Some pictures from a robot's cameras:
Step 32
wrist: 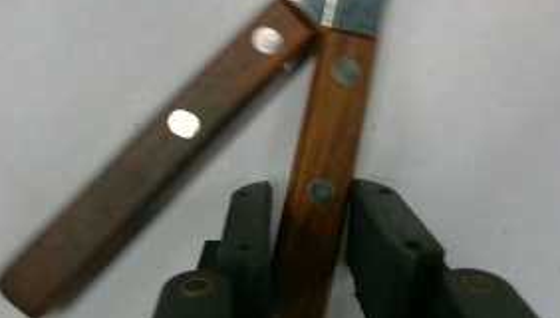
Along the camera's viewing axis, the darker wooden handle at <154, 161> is 4.1 inches out.
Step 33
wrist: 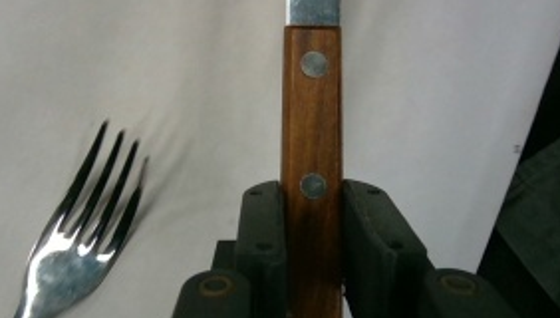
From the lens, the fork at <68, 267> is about 5.4 inches away.
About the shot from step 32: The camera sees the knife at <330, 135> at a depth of 3.5 inches.
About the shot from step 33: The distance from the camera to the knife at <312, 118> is 3.5 inches.
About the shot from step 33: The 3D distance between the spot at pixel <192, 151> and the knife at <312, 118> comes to 2.7 inches.
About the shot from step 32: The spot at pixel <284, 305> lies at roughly 3.6 inches from the camera.
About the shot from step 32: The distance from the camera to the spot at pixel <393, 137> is 4.3 inches.
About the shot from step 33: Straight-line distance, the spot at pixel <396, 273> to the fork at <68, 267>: 4.5 inches.
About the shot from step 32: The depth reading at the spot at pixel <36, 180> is 4.3 inches.
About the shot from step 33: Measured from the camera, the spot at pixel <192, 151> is 5.8 inches away.
